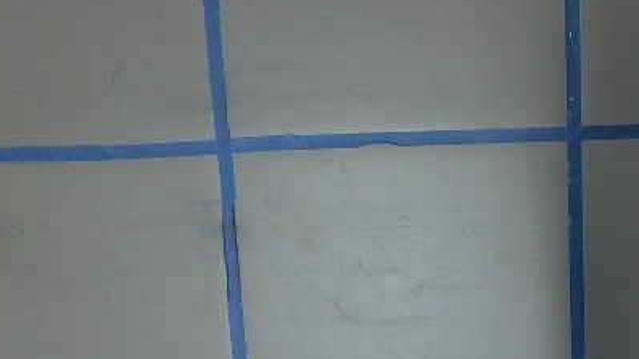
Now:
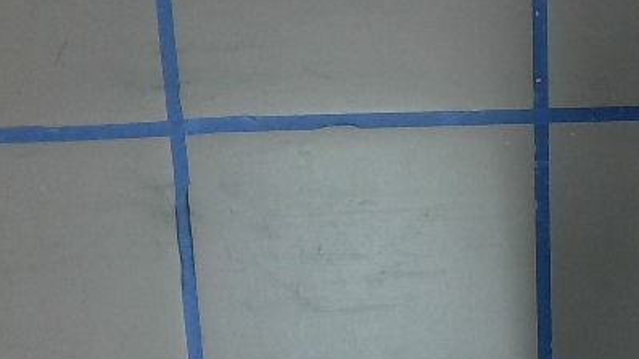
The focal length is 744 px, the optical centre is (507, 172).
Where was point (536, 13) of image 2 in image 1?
[569, 34]
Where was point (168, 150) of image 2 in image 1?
[216, 168]
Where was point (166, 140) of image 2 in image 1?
[214, 158]
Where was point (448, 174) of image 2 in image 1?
[483, 190]
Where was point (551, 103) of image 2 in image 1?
[584, 121]
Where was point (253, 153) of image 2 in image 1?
[296, 171]
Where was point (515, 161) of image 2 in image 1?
[549, 178]
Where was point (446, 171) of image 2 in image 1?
[482, 187]
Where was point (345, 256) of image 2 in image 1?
[384, 270]
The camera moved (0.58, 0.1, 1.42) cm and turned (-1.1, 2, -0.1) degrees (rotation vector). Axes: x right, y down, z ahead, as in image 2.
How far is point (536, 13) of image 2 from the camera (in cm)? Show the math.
In image 1: (569, 34)
Lens distortion: small
With the camera's turn undone = (569, 34) rotated by (1.1, -2, 0.1) degrees = (543, 20)
Disparity in x = 543 - 536 = 7 px, too small to triangulate
Depth by eye ≈ 48.4 cm
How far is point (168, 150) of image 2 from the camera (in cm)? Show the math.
In image 1: (216, 168)
Lens distortion: small
With the camera's turn undone = (216, 168) rotated by (1.1, -2, 0.1) degrees = (186, 153)
Disparity in x = 186 - 168 = 18 px
Pixels from centre = 186 - 507 = -321 px
Depth = (focal length * move right - pixels from centre * move ahead) / disparity = (744 * 0.58 - (-321) * 1.42) / 18 = (431.52 - (-455.82)) / 18 = 887.34 / 18 = 49.3 cm
